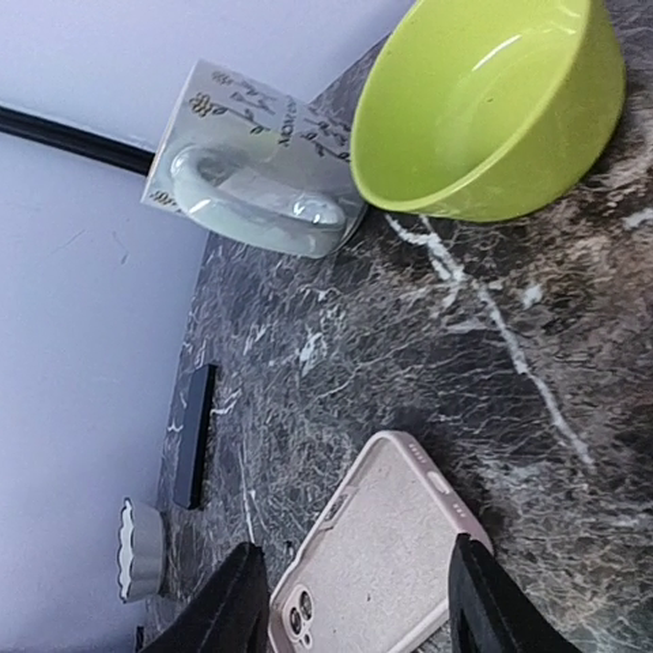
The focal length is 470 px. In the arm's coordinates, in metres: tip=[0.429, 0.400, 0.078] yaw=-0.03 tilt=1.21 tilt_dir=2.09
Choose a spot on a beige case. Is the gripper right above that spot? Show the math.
Beige case: at (365, 584)
Going straight down, the gripper lands at: (527, 549)
Offset right in the image ≈ -0.081 m
Offset up in the image ≈ -0.012 m
Image right, in the arm's axes = (cos(yaw), sin(yaw)) = (cos(-0.03), sin(-0.03)) = (1.000, -0.030)
Image up, in the arm's axes = (-sin(yaw), cos(yaw)) = (0.030, 1.000)
Move = offset right * image right + offset up * image up = -0.081 * (1.000, -0.030) + (-0.012) * (0.030, 1.000) = (-0.081, -0.010) m
Target = tip + move = (0.429, 0.400) + (-0.081, -0.010) = (0.348, 0.390) m
Length of the move = sqrt((-0.081)^2 + (-0.010)^2) = 0.082 m
Lined up (within 0.02 m)? 0.082 >= 0.02, so no
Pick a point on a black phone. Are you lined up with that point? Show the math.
Black phone: at (202, 387)
Going straight down, the gripper lands at: (527, 549)
Offset right in the image ≈ -0.347 m
Offset up in the image ≈ 0.155 m
Image right, in the arm's axes = (cos(yaw), sin(yaw)) = (cos(-0.03), sin(-0.03)) = (1.000, -0.030)
Image up, in the arm's axes = (-sin(yaw), cos(yaw)) = (0.030, 1.000)
Move = offset right * image right + offset up * image up = -0.347 * (1.000, -0.030) + 0.155 * (0.030, 1.000) = (-0.342, 0.165) m
Target = tip + move = (0.429, 0.400) + (-0.342, 0.165) = (0.087, 0.565) m
Length of the move = sqrt((-0.342)^2 + 0.165^2) = 0.380 m
Lined up (within 0.02 m)? 0.380 >= 0.02, so no
